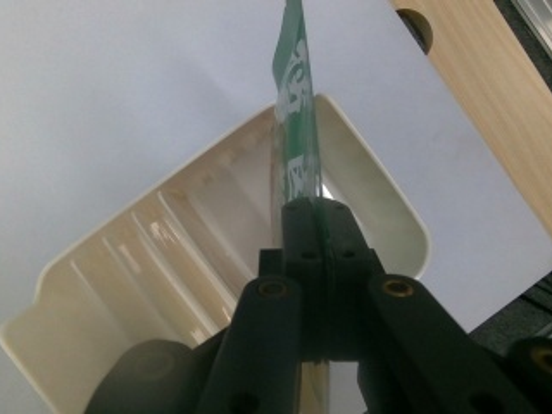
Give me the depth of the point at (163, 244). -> approximately 0.294 m
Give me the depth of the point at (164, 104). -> approximately 0.299 m
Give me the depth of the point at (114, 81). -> approximately 0.297 m
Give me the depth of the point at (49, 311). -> approximately 0.252 m
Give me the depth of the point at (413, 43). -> approximately 0.305 m
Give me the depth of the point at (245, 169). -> approximately 0.297 m
